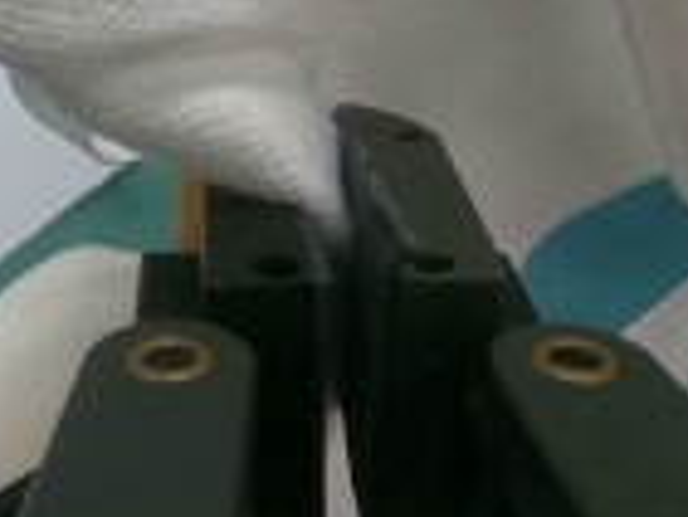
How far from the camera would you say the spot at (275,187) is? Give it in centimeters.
10.0 cm, roughly.
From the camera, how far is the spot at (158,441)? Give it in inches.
It's about 2.7 in away.
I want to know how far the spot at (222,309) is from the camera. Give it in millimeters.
Roughly 85 mm.
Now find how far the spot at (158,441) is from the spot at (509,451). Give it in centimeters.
Roughly 2.4 cm in a straight line.
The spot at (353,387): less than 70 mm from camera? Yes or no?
no
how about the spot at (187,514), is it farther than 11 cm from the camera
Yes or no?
no
